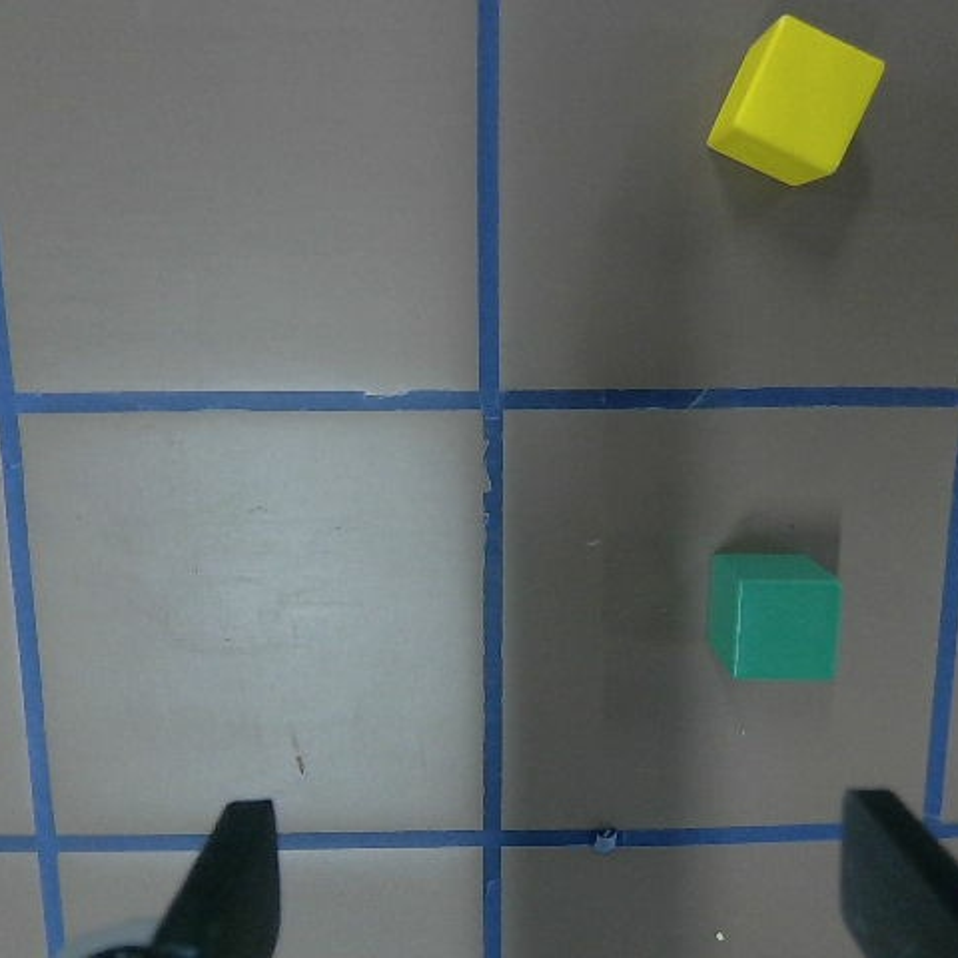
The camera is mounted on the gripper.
how much the gripper must go left-right, up-down and front-back for touching the yellow cube at x=805, y=84, in cm? Reply in plain English.
In the end effector's own frame, reaching the yellow cube at x=805, y=84 takes a move of 12.1 centimetres to the right, 19.7 centimetres up and 25.0 centimetres forward.
Depth estimate for the green cube at x=775, y=603, please. Answer in cm. Reply in plain English.
The distance between the lens and the green cube at x=775, y=603 is 42.9 centimetres.
Align with the green cube at x=775, y=603: left or right? Reply in plain English.
To line up with the green cube at x=775, y=603, the gripper must shift right.
